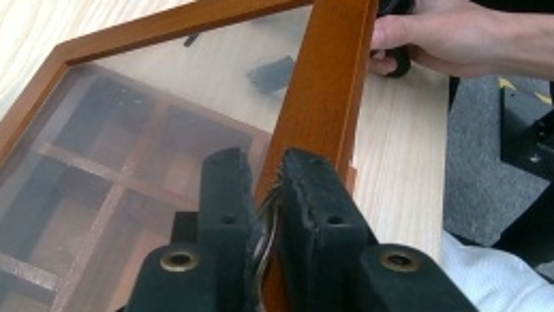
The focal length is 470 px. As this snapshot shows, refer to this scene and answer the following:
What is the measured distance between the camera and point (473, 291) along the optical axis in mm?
384

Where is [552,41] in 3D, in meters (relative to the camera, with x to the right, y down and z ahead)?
(0.201, -0.084, 0.369)

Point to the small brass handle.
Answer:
(257,255)

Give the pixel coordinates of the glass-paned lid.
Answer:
(193, 103)

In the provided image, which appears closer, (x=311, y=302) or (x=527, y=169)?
(x=311, y=302)

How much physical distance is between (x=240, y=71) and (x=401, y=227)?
202mm

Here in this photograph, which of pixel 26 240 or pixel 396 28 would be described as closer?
pixel 26 240

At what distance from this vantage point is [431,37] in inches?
13.75

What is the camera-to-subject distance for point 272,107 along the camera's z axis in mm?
187

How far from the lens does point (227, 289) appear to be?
3.15 inches

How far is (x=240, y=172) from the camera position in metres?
0.099

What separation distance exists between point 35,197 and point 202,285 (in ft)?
0.629

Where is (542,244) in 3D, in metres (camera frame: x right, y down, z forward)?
(0.291, 0.099, 0.553)

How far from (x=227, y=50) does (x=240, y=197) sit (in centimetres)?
15.1

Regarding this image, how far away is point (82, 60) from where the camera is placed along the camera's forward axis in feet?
0.910

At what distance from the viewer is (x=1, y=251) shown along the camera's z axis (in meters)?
0.207

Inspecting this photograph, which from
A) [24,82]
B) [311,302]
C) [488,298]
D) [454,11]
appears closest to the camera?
[311,302]

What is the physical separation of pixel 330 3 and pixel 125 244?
5.35 inches

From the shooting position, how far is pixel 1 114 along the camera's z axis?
297 millimetres
